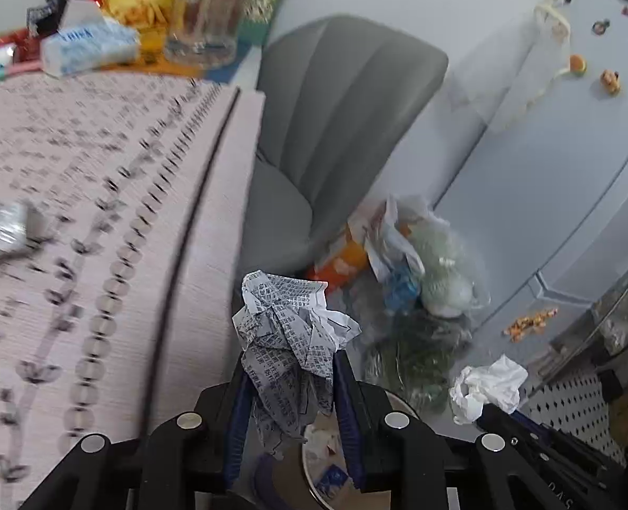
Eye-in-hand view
Prompt: How far off is the surface at 356,173 from whoever took this picture in cm? Return JSON.
Response: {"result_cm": 59.0}

Prompt: the surface at 465,47 vs the surface at 163,100, which is further away
Return JSON.
Response: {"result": "surface at 465,47"}

Prompt: what depth is the surface at 440,379 at
Use cm. Return JSON.
Response: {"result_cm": 85.6}

Prompt: Checking: how far is the surface at 256,74 from my camera right now in cm? Return JSON.
Response: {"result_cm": 47.7}

Prompt: Does the camera see the surface at 307,194 at a greater distance than the surface at 273,241? Return JSON.
Response: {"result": true}

